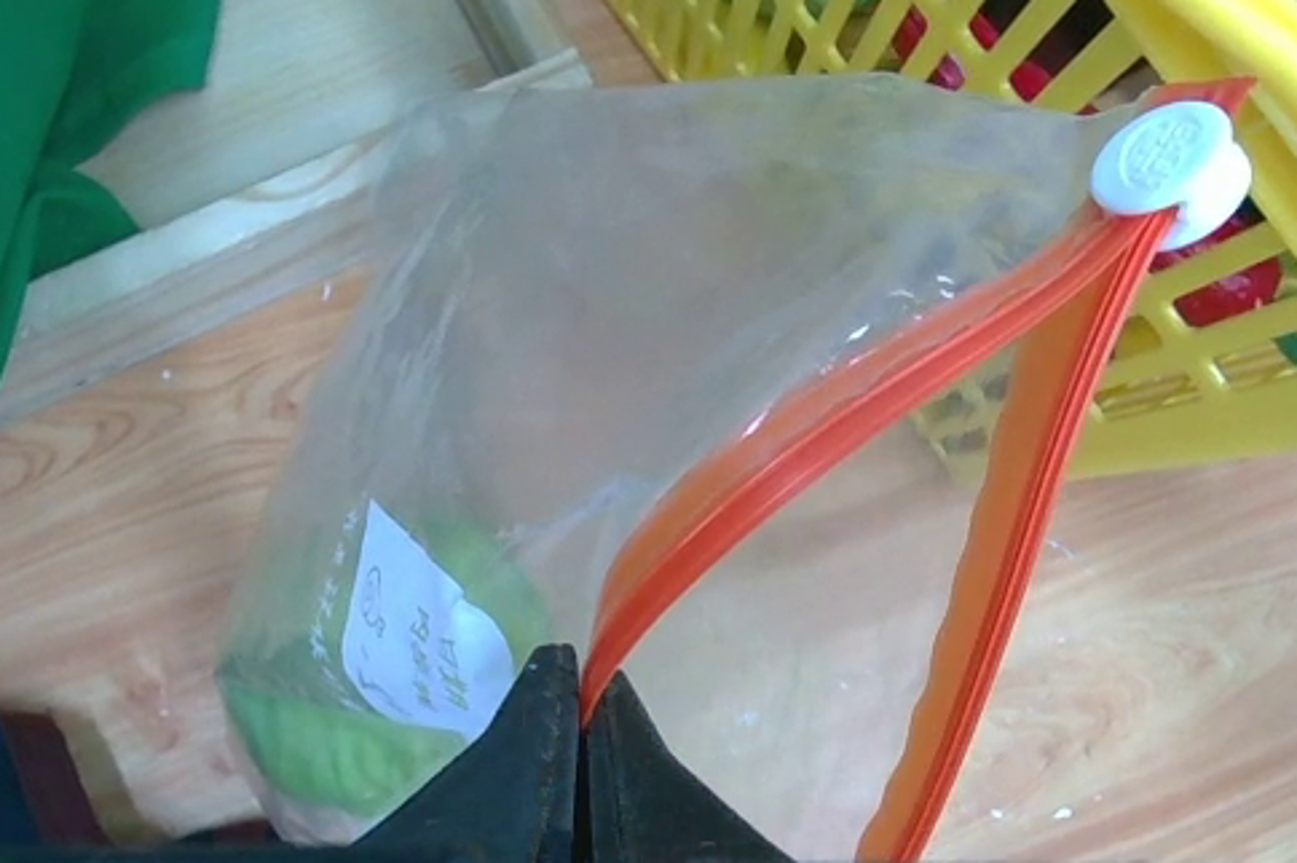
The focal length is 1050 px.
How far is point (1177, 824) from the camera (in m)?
0.395
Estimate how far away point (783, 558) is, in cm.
39.2
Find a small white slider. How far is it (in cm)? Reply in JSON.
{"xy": [1180, 159], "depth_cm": 11.7}
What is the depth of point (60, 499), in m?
0.363
